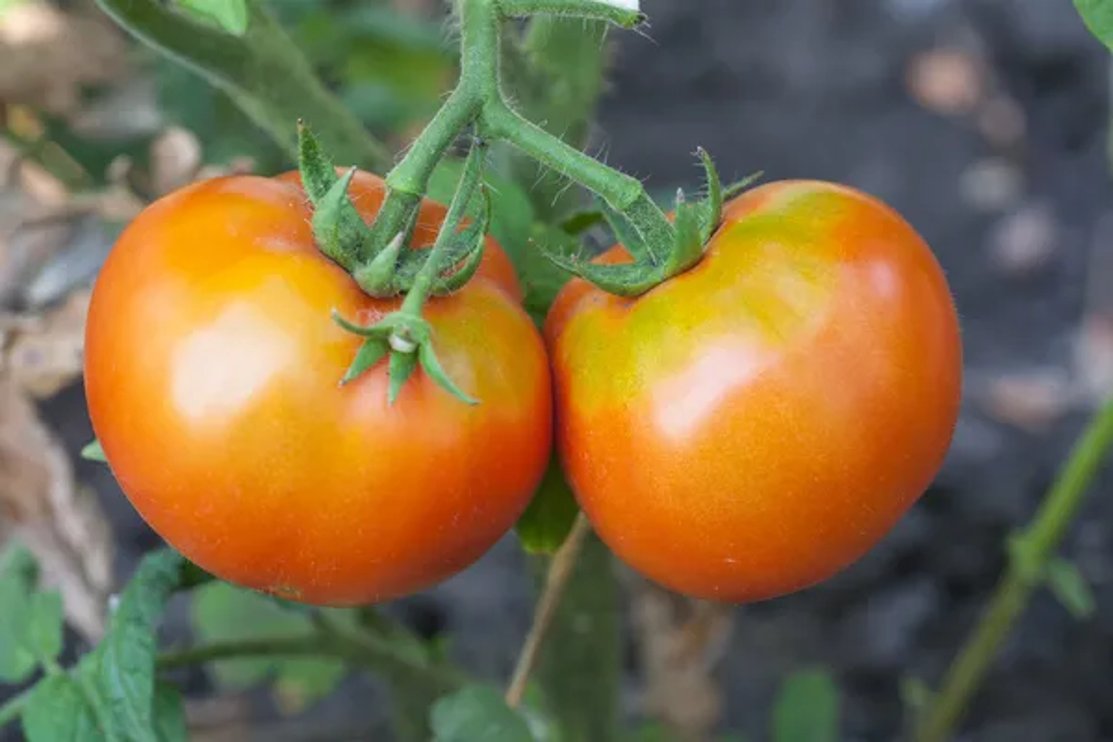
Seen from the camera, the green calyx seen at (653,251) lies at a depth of 330 mm.
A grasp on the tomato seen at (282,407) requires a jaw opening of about 75 mm.
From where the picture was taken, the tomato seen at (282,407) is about 305 mm away.
